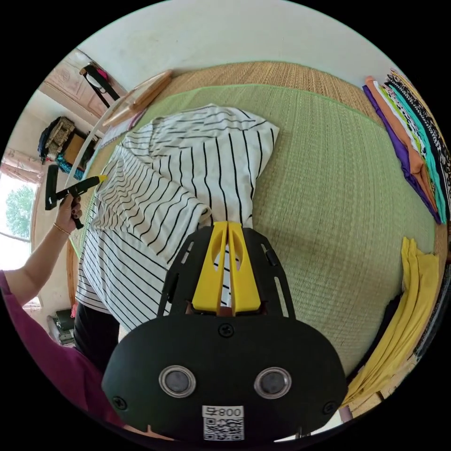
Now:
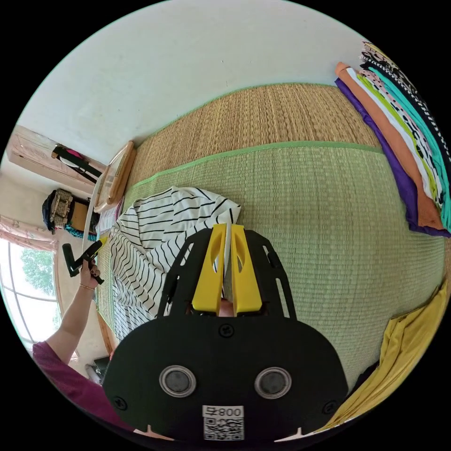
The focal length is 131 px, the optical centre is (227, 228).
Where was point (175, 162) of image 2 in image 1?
[223, 83]
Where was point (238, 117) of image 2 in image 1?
[286, 74]
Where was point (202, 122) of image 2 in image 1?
[253, 69]
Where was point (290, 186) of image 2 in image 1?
[322, 113]
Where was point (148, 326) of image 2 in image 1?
on the gripper
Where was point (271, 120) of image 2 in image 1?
[311, 83]
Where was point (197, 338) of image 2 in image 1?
on the gripper
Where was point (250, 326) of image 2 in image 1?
on the gripper
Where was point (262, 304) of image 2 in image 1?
on the gripper
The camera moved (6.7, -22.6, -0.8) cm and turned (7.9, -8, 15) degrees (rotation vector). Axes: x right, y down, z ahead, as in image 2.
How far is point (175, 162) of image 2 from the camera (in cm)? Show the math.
In image 1: (223, 83)
Lens distortion: too large to triangulate
Depth ≈ 35.9 cm
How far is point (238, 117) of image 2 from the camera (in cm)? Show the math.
In image 1: (286, 74)
Lens distortion: too large to triangulate
Depth ≈ 27.9 cm
